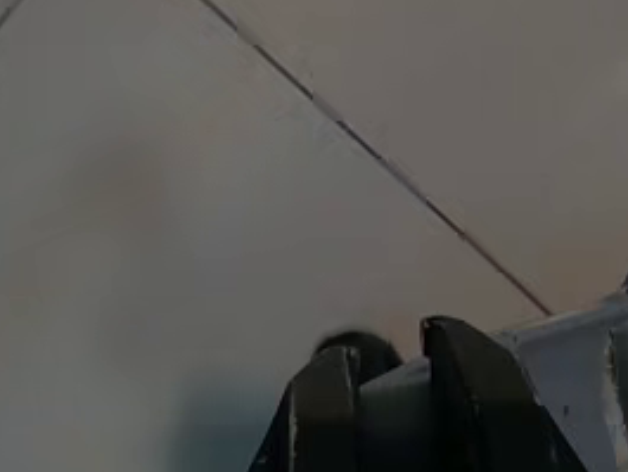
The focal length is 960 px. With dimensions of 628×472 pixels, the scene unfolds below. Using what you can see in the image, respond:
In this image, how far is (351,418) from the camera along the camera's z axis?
0.092 meters

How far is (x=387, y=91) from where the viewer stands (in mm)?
635

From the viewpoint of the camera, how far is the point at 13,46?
0.685m

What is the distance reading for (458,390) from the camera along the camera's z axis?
3.72 inches

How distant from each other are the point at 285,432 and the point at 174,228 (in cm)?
57.3

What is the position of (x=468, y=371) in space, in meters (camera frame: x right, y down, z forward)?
(0.015, 0.014, 0.097)

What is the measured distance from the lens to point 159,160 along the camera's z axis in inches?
25.80

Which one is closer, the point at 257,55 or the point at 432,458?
the point at 432,458

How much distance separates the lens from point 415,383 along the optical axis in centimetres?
11.0

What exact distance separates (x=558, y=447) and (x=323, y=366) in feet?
0.102

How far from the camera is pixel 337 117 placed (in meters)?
0.639

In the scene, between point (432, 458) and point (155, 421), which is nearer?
point (432, 458)

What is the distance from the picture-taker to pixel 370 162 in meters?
0.636

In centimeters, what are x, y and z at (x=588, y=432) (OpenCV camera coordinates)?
(3.0, 2.2, 10.6)

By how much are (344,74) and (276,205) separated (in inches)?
3.88

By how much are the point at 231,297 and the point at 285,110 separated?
13.1cm

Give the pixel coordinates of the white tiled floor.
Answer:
(27,138)
